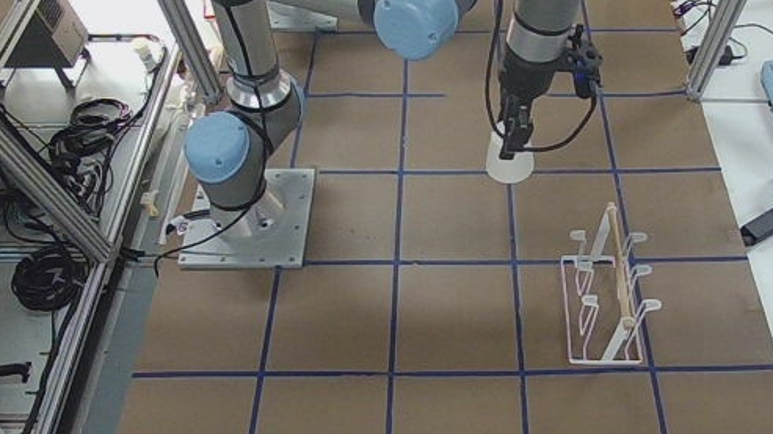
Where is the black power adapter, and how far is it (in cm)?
(751, 231), 128.0 cm
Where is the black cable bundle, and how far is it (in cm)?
(49, 276), 198.8 cm
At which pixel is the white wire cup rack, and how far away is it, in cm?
(604, 314), 111.7 cm
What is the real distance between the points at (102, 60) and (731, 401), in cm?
271.3
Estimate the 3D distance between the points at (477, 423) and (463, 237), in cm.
40.1
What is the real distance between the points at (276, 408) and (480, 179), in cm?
64.8
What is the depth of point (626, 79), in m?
1.448
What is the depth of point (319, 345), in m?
1.094
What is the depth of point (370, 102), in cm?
140.8
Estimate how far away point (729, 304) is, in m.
1.128
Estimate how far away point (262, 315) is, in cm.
112.5
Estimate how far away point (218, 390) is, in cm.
105.1
